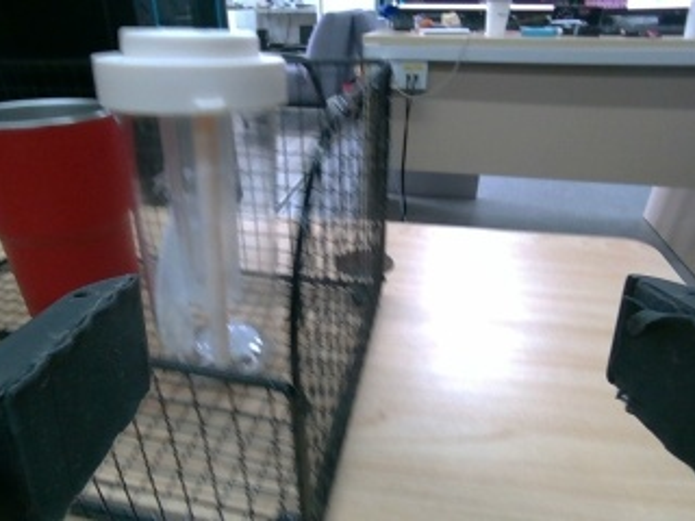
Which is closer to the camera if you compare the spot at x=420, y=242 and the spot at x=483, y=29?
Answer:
From the camera's viewpoint, the closer of the spot at x=420, y=242 and the spot at x=483, y=29 is the spot at x=420, y=242.
